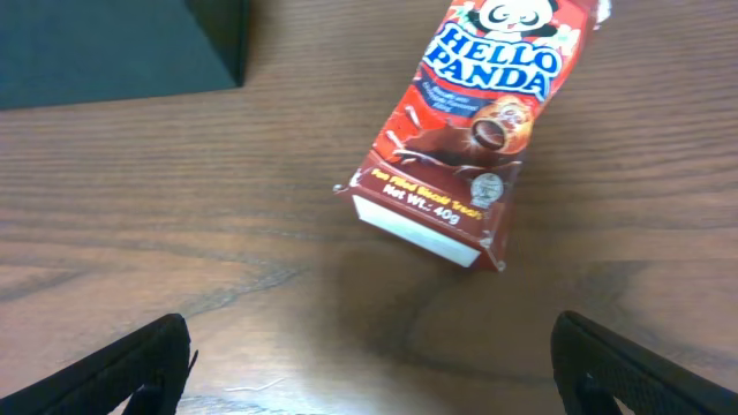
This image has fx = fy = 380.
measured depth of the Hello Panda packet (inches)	6
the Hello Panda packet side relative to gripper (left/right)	right
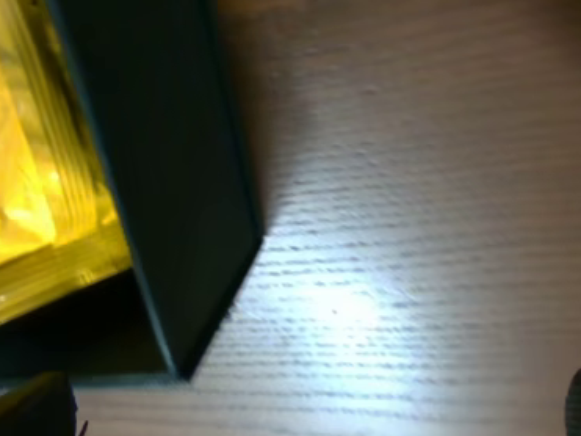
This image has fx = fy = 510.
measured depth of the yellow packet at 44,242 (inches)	5
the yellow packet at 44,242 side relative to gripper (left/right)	left
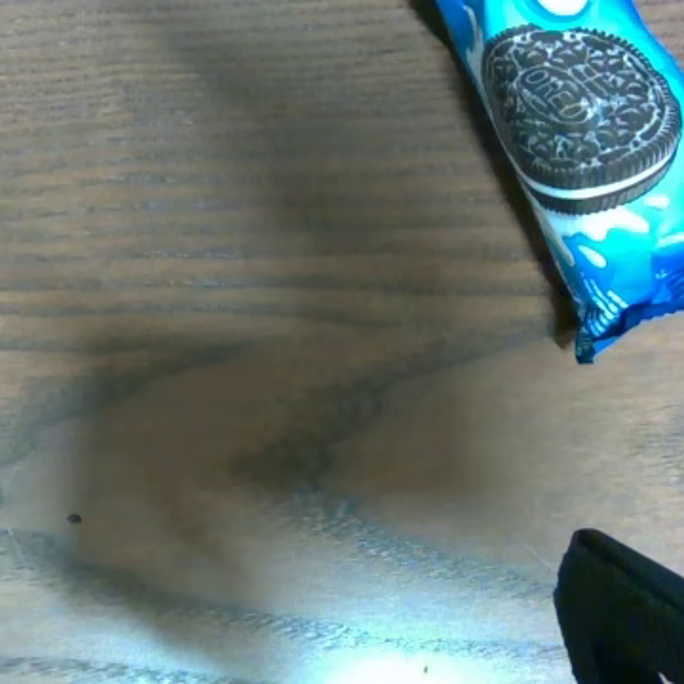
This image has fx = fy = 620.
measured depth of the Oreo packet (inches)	5
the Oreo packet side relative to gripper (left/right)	right
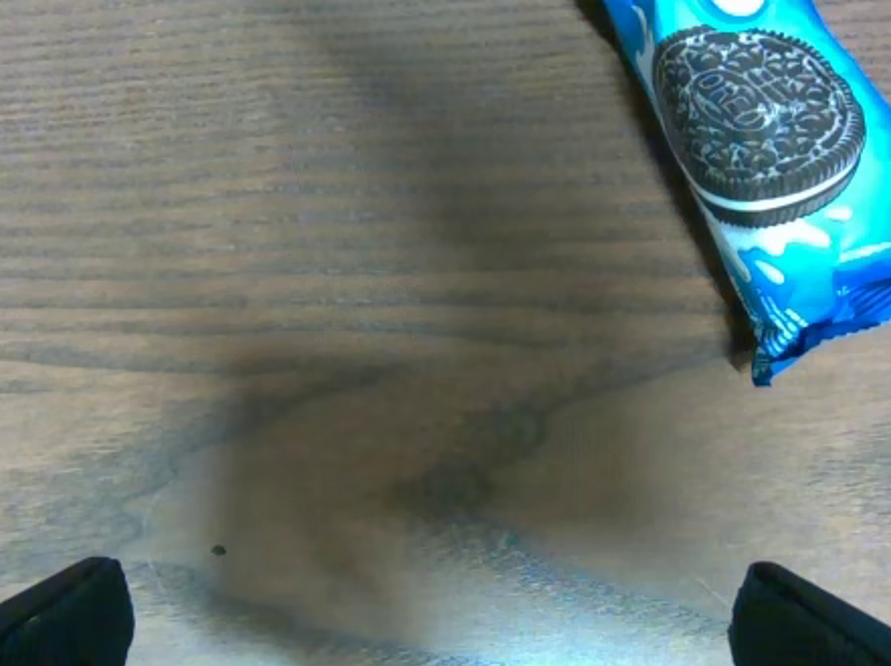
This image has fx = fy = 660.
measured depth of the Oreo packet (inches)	5
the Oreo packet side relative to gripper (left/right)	right
